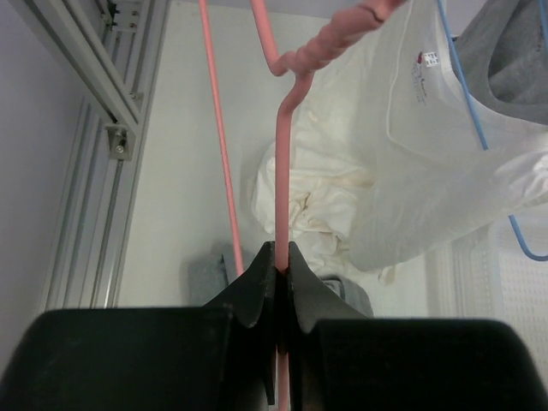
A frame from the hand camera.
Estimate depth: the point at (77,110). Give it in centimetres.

The depth is 59.2cm.

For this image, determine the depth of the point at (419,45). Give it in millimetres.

Somewhere near 378mm.

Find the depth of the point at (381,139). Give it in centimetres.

It's 44.1cm away.

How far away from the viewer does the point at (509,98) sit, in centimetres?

I'd say 38.4cm.

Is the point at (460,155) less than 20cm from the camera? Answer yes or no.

No.

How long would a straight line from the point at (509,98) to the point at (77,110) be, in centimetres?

My estimate is 66.2cm.

